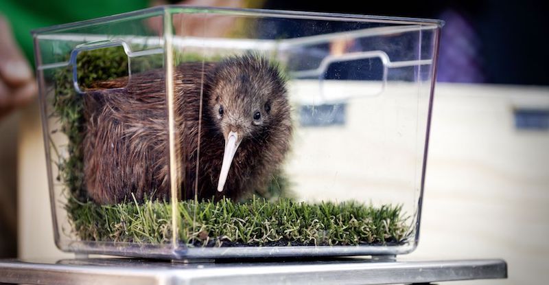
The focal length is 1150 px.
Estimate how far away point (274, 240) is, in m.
1.03
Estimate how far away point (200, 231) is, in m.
0.99
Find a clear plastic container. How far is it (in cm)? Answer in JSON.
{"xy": [236, 132], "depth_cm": 101.8}
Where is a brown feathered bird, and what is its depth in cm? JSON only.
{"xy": [219, 131], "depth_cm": 101.6}
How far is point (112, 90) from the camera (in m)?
1.07
